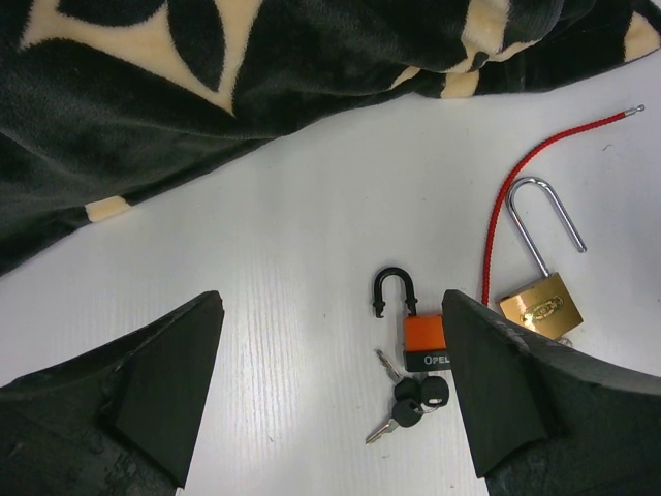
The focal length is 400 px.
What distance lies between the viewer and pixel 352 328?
0.332 m

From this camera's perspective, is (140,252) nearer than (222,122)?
No

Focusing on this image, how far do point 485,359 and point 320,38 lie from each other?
19.9 centimetres

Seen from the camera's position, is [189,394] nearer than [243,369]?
Yes

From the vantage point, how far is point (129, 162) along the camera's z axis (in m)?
0.259

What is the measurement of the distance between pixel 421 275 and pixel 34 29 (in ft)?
0.930

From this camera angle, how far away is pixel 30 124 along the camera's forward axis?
7.49 inches

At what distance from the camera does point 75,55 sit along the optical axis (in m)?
0.180

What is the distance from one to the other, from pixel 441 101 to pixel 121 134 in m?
0.253

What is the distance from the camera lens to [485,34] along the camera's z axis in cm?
26.9

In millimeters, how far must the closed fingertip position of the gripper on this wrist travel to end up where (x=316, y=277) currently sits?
187

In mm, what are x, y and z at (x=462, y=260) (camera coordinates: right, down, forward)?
(105, 11, 336)

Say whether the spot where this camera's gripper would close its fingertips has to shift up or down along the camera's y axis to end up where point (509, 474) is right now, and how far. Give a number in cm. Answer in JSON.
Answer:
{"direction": "down", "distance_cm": 3.4}

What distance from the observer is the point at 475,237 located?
338 millimetres

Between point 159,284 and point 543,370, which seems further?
point 159,284

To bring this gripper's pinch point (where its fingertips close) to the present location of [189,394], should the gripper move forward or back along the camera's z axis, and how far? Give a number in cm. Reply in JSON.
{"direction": "back", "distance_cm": 3.3}

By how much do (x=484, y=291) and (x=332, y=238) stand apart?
0.133 metres

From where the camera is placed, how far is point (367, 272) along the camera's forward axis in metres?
0.336

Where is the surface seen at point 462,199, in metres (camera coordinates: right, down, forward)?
(0.106, -0.040, 0.341)

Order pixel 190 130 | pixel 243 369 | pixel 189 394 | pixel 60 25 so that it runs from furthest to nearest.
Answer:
pixel 243 369
pixel 190 130
pixel 60 25
pixel 189 394

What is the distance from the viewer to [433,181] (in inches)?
13.48

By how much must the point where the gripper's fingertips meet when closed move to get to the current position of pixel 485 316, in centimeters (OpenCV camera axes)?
(4.4, 0.0, -3.6)

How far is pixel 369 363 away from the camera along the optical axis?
329mm

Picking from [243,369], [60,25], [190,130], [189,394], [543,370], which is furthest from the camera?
[243,369]

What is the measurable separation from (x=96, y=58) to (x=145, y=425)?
0.576 feet

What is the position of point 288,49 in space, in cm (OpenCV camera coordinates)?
(-2.7, -11.3, 22.8)

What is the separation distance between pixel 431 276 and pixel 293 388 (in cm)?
14.5
